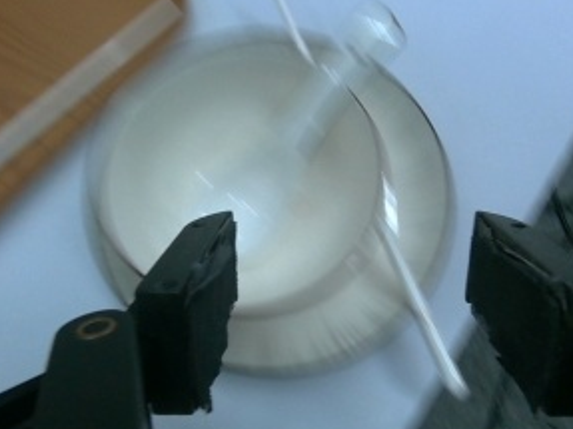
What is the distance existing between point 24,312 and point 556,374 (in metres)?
0.238

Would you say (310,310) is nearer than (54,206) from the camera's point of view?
Yes

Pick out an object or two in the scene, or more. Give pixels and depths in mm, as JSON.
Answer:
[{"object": "bowl", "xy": [234, 168], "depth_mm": 217}]

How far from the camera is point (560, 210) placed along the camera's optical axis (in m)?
0.981

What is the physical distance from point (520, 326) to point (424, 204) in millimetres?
158

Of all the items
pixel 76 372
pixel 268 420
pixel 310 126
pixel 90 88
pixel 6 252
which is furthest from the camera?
pixel 90 88

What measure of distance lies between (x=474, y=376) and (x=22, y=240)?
88.1 centimetres

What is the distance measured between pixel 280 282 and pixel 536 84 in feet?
0.717

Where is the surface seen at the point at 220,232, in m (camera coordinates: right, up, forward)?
(-0.013, -0.004, 0.091)

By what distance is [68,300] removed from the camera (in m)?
0.229

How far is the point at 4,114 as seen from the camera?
25.4 centimetres

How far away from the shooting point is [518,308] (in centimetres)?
7.6

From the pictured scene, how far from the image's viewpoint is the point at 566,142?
10.51 inches

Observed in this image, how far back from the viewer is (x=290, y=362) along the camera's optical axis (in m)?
0.196

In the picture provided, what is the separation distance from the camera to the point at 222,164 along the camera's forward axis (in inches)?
8.56

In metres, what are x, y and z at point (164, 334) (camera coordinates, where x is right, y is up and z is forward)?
(-0.019, -0.019, 0.071)

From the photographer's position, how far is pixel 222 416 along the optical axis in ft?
0.695

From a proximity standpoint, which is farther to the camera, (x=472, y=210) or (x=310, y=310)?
(x=472, y=210)
